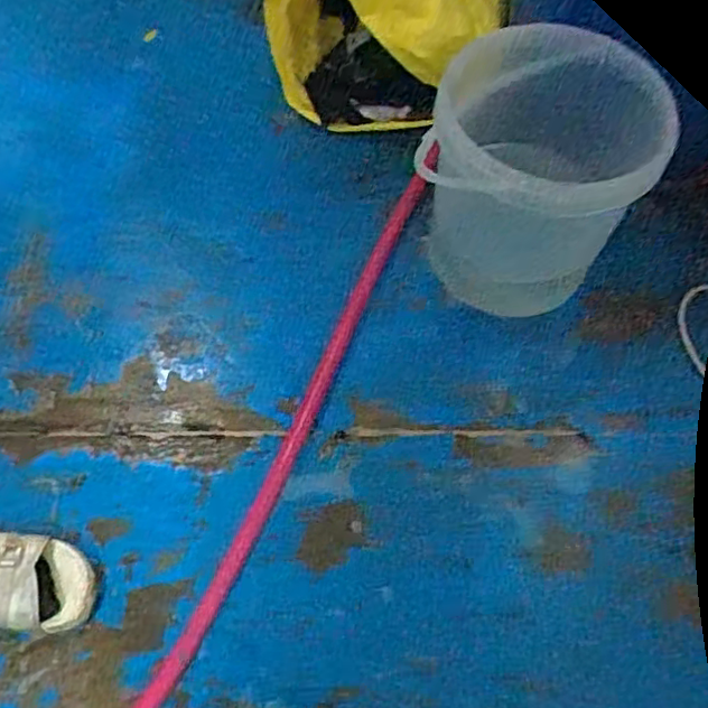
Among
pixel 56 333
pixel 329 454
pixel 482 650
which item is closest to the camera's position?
pixel 482 650

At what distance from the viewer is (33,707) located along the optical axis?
0.732m

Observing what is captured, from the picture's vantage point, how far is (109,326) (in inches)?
37.96

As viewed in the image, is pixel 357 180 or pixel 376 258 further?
pixel 357 180

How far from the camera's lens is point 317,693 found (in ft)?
2.399

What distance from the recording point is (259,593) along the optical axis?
789 mm

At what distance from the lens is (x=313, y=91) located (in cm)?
118.5

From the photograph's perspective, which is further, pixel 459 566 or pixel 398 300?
pixel 398 300

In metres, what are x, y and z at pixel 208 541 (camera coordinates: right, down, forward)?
(-0.169, 0.218, 0.813)

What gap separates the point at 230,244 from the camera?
104.4 centimetres

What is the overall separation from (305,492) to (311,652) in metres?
0.180

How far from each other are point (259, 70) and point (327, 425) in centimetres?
61.1

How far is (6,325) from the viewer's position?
0.985m

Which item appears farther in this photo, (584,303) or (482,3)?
(482,3)

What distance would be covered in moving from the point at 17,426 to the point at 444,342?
561mm

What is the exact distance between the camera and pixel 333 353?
3.103 feet

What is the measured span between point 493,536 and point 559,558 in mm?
79

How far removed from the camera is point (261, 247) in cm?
104.1

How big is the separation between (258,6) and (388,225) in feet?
1.282

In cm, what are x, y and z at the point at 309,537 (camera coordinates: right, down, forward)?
(-5.2, 21.6, 82.6)

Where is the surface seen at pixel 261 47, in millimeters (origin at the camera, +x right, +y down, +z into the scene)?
(-150, -496, 1130)

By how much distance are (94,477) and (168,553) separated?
134 mm

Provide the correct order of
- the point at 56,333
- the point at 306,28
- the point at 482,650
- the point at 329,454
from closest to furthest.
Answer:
the point at 482,650, the point at 329,454, the point at 56,333, the point at 306,28
